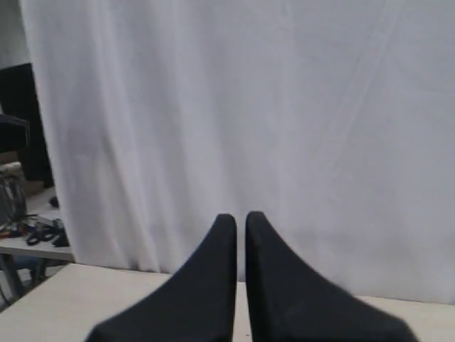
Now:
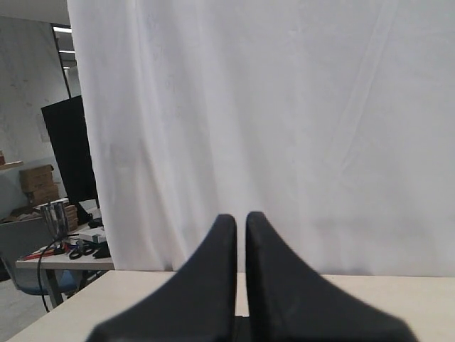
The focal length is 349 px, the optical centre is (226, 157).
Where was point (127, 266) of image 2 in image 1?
[88, 261]
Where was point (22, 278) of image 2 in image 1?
out of view
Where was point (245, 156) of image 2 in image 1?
[222, 154]
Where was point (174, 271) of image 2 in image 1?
[140, 268]
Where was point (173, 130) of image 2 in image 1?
[141, 118]
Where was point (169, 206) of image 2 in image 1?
[135, 201]
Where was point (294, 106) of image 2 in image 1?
[280, 103]
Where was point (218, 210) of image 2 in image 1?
[190, 210]
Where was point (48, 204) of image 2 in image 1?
[3, 182]
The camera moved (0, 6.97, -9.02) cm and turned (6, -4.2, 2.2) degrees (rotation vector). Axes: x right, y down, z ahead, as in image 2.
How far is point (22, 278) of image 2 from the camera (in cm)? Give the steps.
In image 1: out of view, so can't triangulate
Depth ≈ 183.7 cm
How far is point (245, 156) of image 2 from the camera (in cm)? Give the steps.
In image 1: (222, 154)
Lens distortion: small
Without the rotation = (222, 154) rotated by (-6, 4.2, -2.2) degrees = (248, 190)
Parallax in y = 190 - 156 = 34 px
Pixels from centre = 190 - 157 = 33 px
Depth = (focal length × move down - pixels from centre × move ahead) / parallax = (349 × 6.97 - 33 × (-9.02)) / 34 = (2432.53 - (-297.66)) / 34 = 2730.19 / 34 = 80.3 cm
